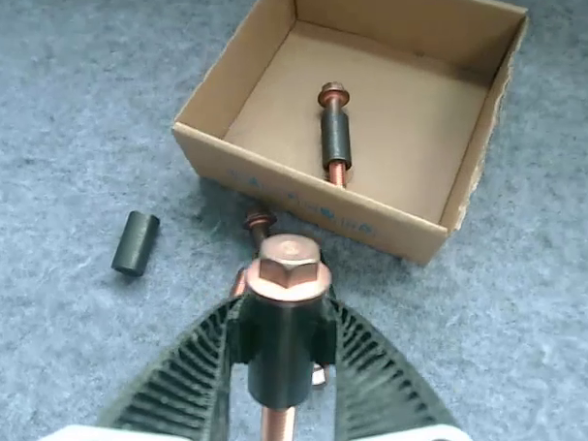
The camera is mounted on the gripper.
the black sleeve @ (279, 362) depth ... 4.4 in
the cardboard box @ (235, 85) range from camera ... 10.9 in
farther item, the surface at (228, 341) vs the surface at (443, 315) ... the surface at (443, 315)
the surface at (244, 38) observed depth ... 10.5 in
